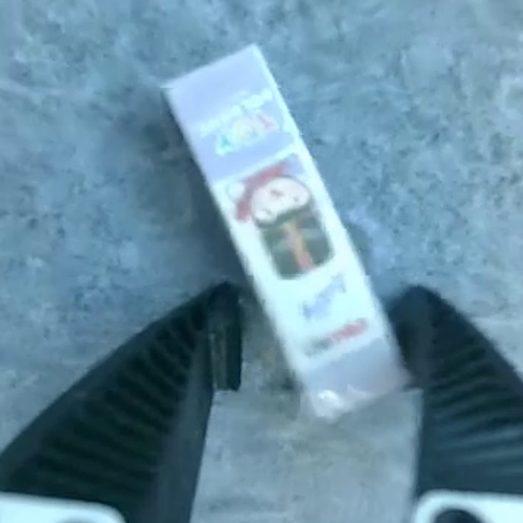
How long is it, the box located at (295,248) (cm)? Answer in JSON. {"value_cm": 5.8}
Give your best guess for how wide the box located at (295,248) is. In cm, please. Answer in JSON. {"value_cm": 1.6}
